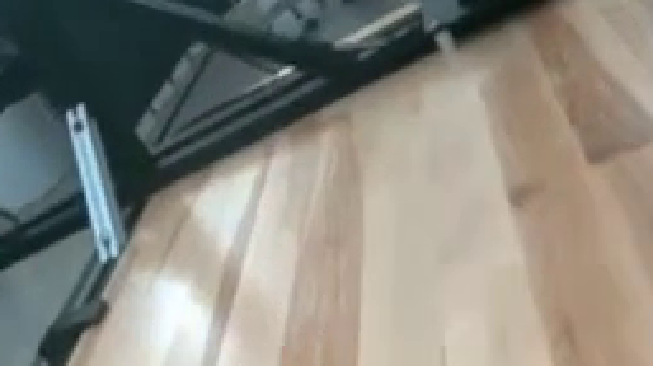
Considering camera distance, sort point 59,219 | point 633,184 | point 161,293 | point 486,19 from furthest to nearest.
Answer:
1. point 59,219
2. point 486,19
3. point 161,293
4. point 633,184

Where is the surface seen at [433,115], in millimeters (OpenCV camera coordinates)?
(74, -46, 608)

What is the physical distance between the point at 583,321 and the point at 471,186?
157 mm

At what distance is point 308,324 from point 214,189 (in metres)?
0.290

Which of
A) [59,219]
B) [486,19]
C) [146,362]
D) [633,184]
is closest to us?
[633,184]

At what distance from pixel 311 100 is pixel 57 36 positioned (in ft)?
0.773

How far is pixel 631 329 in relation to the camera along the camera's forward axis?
329mm

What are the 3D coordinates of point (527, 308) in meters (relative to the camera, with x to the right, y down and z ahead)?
(0.087, 0.056, 0.370)

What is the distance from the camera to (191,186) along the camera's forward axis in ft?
2.452

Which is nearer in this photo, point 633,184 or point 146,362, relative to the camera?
point 633,184

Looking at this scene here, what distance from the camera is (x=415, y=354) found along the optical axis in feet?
1.242

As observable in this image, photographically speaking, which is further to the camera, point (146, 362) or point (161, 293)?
point (161, 293)

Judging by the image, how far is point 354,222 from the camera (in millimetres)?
524

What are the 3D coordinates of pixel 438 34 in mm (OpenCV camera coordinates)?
(88, -119, 703)

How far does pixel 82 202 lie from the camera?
0.811 metres

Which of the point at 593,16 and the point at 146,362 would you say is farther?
the point at 593,16

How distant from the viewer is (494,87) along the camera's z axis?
0.597 m

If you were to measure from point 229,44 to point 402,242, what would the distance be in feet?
1.068

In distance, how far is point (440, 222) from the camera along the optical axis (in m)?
0.470

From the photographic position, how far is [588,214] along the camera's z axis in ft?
1.343

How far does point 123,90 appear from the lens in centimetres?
78.5

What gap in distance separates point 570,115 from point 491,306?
6.57 inches

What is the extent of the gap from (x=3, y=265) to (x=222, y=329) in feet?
1.499
